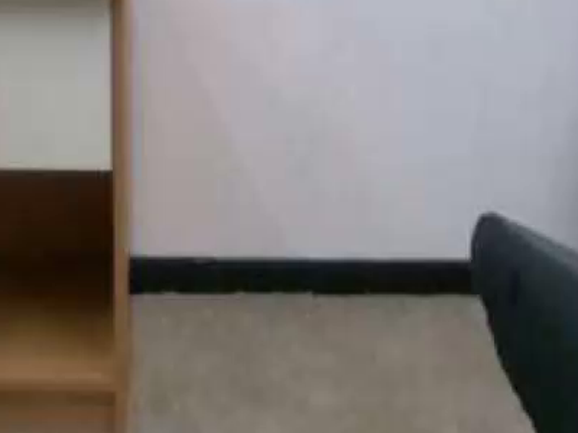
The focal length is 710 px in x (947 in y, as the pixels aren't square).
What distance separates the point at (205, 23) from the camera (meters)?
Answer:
1.079 m.
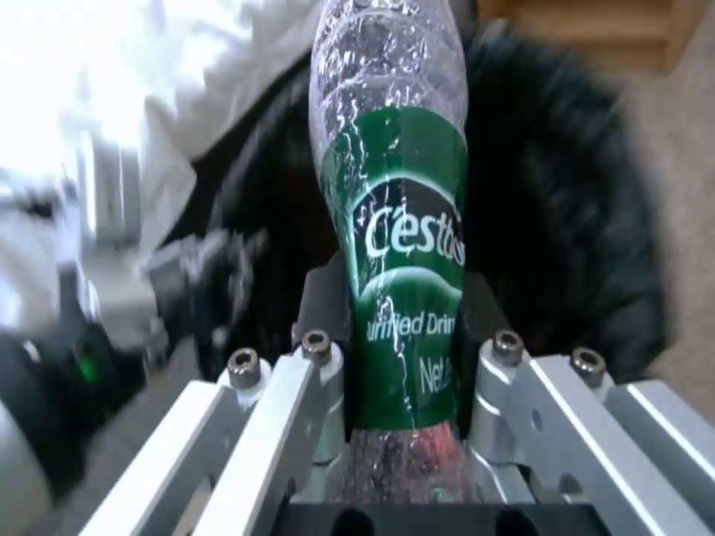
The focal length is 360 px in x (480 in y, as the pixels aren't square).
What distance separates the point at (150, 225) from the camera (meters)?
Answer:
0.514 m.
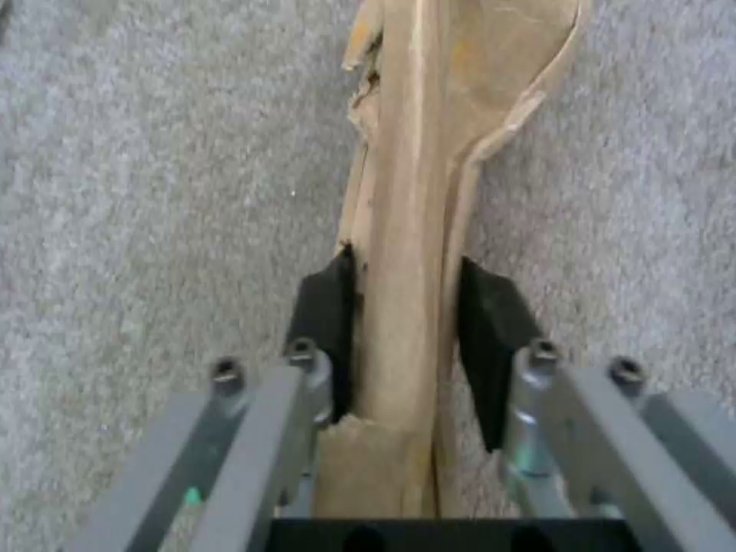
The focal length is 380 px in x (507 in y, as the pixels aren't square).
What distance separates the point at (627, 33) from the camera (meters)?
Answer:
0.153 m.
